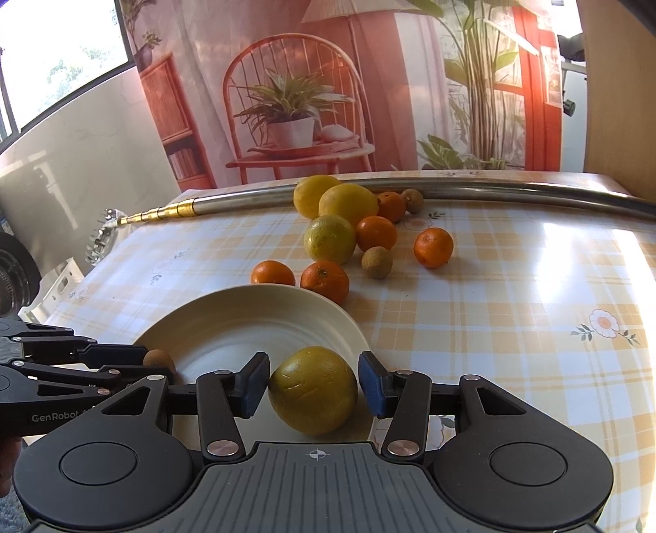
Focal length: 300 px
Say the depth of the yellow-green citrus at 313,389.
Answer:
0.121 m.
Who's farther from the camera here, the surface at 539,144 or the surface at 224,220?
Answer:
The surface at 539,144.
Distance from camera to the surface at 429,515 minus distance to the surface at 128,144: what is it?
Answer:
-1.006 m.
